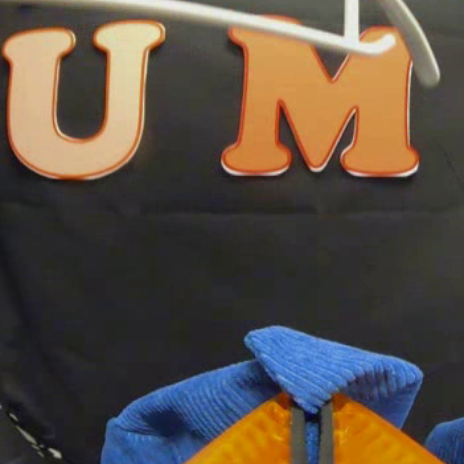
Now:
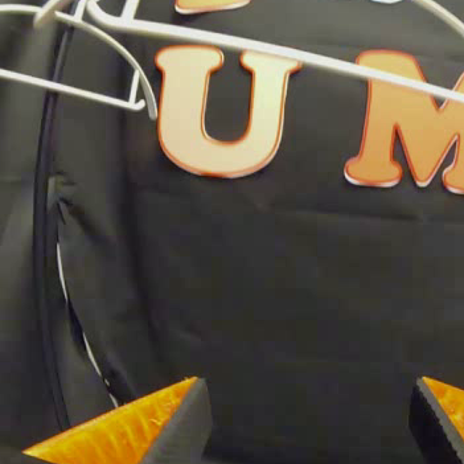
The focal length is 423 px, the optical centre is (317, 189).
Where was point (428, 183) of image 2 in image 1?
[324, 167]
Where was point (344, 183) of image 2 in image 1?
[223, 174]
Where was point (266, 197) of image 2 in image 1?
[135, 199]
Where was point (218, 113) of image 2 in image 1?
[72, 104]
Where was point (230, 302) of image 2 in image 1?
[114, 321]
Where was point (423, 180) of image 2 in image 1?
[318, 164]
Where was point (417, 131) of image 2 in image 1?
[305, 106]
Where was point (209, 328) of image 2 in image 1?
[99, 352]
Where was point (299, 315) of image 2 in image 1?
[192, 330]
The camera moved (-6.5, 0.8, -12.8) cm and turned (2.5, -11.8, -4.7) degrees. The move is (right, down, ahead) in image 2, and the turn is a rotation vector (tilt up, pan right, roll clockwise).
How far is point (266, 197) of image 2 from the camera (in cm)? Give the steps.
Match in image 1: (135, 199)
Lens distortion: too large to triangulate
Depth: about 85.1 cm
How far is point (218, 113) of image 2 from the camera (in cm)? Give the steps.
Match in image 1: (72, 104)
Lens distortion: too large to triangulate
Depth: about 83.8 cm
